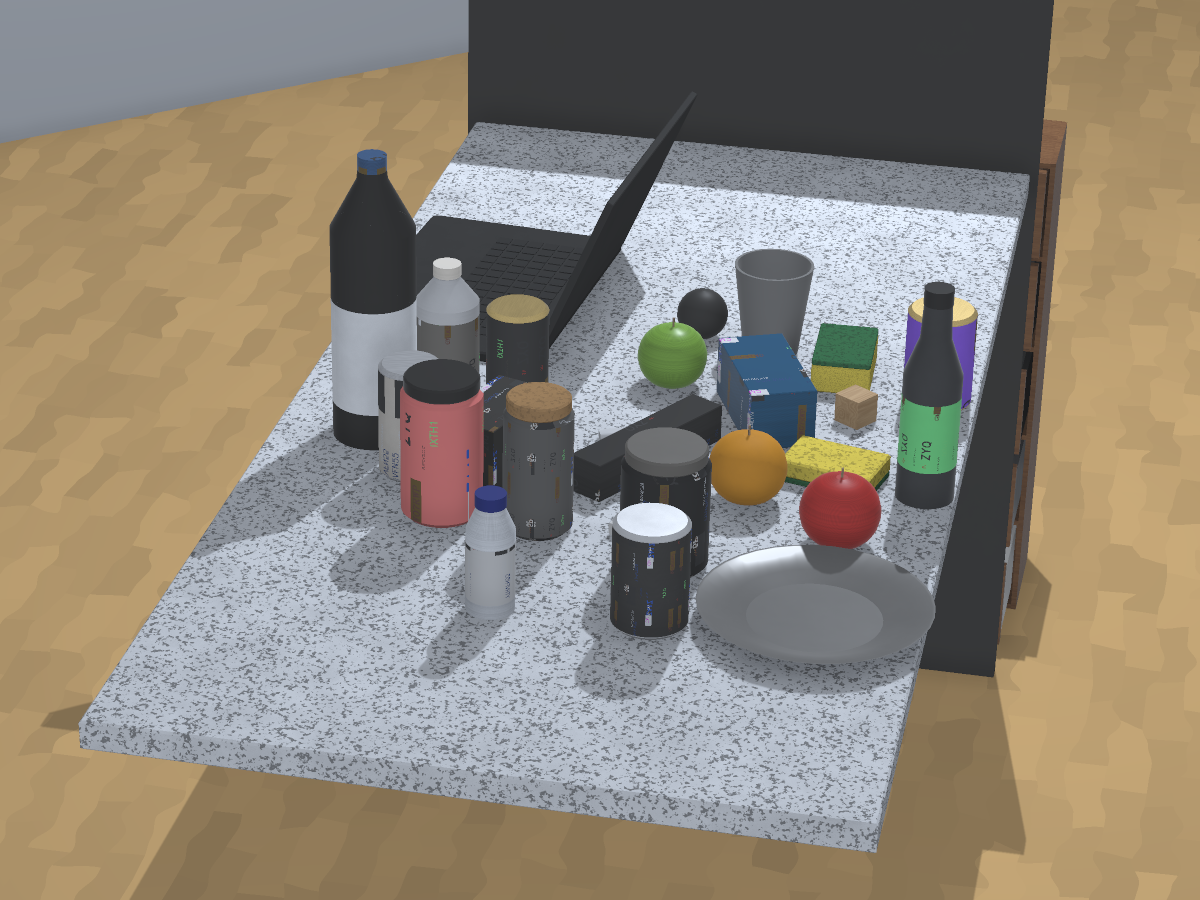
Operator: Tell which is farther away: the spot at pixel [1003, 0] or the bottle at [449, 315].
Robot: spot at pixel [1003, 0]
Operator: Tell me if the sponge at [844, 357] is nearer to the camera than 30 feet. Reply YES or NO.
Robot: YES.
Operator: What depth does the camera see the spot at pixel [914, 710] at? Answer in feet. Just the number.
Robot: 14.2
Operator: How far away from the viewer does the spot at pixel [324, 339] sit? Answer in feet. Just the number.
Robot: 17.4
Operator: Distance, the bottle at [449, 315] to the sponge at [844, 357]? Answer in feet. Just the number.
Robot: 1.4
